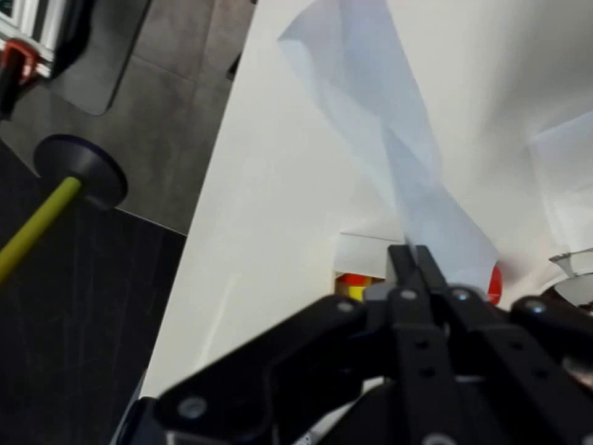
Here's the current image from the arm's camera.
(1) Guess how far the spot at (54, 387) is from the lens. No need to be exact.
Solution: 3.80 meters.
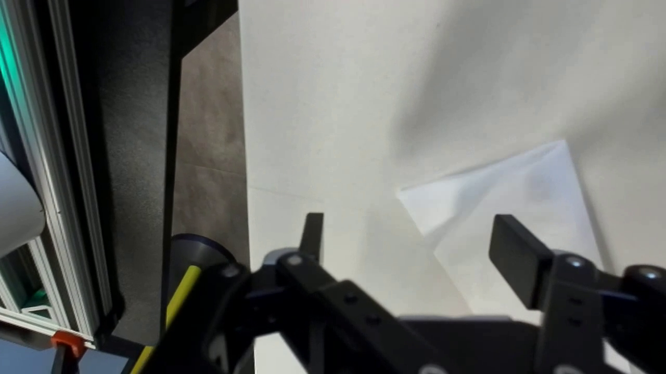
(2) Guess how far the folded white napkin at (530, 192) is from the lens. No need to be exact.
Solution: 0.19 meters.
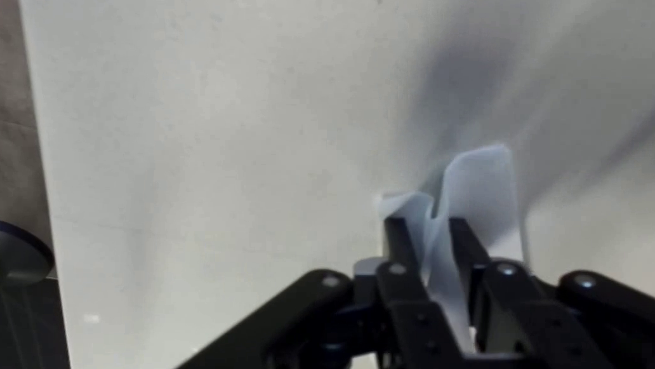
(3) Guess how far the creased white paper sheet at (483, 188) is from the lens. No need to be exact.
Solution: 0.16 meters.
